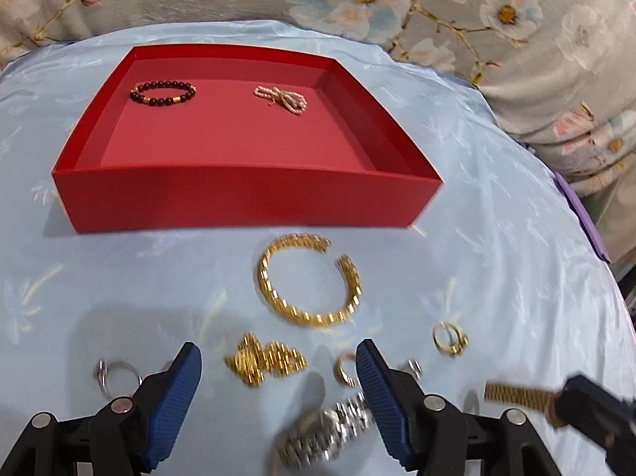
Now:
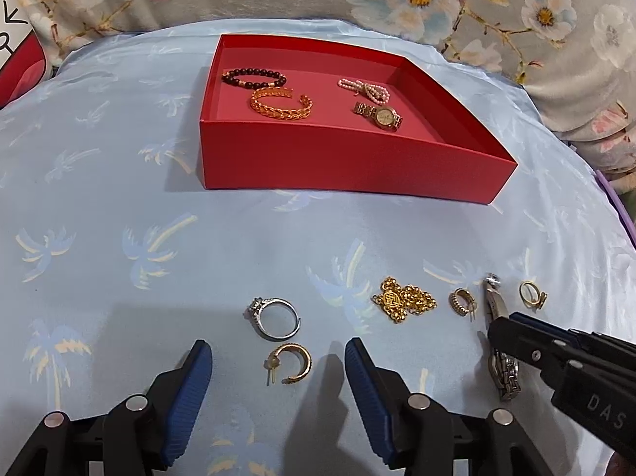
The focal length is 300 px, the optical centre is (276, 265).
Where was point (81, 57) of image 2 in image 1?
[15, 69]
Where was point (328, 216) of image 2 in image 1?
[192, 260]
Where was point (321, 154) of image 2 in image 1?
[179, 193]
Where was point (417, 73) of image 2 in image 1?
[345, 77]
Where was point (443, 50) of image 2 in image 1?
[390, 49]
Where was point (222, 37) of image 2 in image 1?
[133, 49]
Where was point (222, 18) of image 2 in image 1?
[151, 24]
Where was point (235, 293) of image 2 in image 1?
[85, 353]
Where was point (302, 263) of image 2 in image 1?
[152, 319]
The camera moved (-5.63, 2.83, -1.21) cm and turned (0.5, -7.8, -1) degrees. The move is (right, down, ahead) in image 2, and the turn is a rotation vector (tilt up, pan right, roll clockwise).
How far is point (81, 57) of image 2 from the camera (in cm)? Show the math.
Same point in image 1: (15, 69)
Lens distortion: too large to triangulate
Estimated depth ≈ 36.0 cm
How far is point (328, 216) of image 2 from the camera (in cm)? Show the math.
Same point in image 1: (192, 260)
Lens distortion: small
Corrected for the turn = (192, 260) rotated by (-0.5, 7.8, 1) degrees = (235, 262)
Parallax in x = 235 − 328 = -93 px
Pixels from centre = 235 − 276 = -41 px
Depth = (focal length × move right − pixels from centre × move ahead) ÷ parallax = (300 × (-5.63) − (-41) × (-1.21)) ÷ (-93) = (-1689 − 49.61) ÷ (-93) = -1738.61 ÷ (-93) = 18.7 cm
